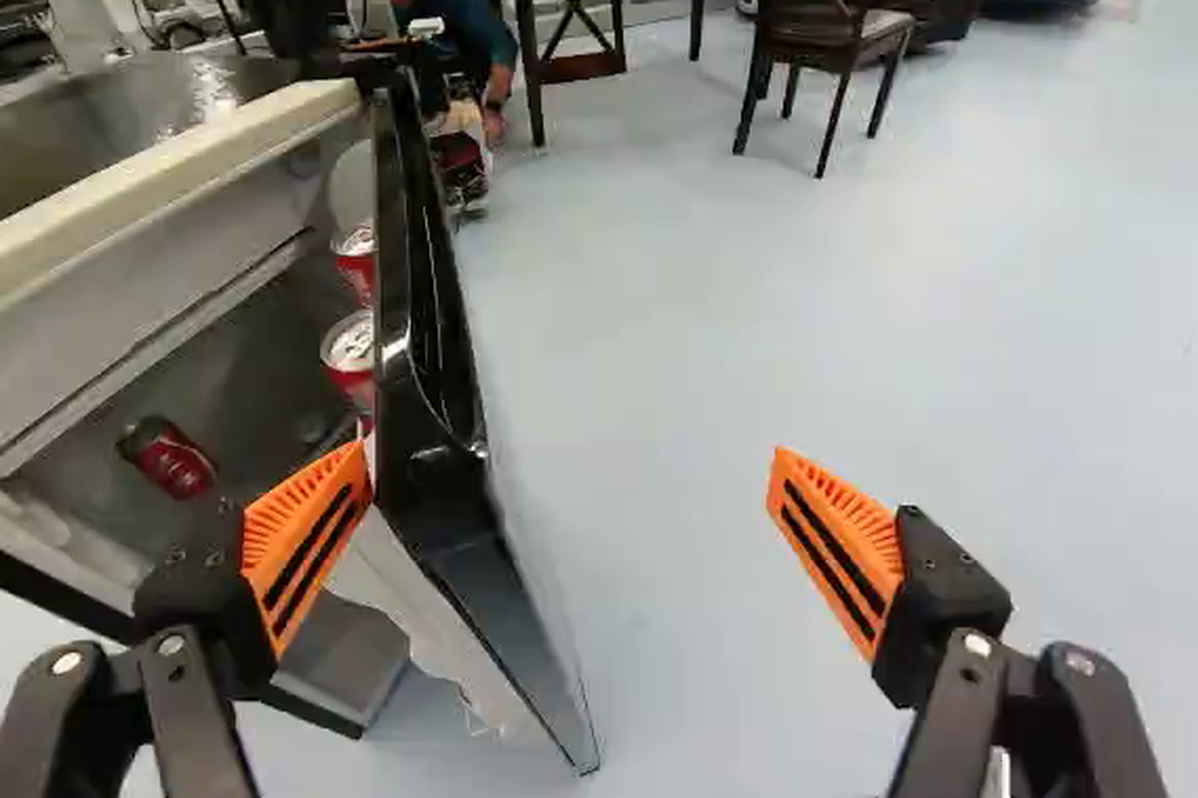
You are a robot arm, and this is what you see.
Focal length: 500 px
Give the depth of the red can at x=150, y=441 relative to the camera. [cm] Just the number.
56.0

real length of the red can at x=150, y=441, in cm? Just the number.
11.2

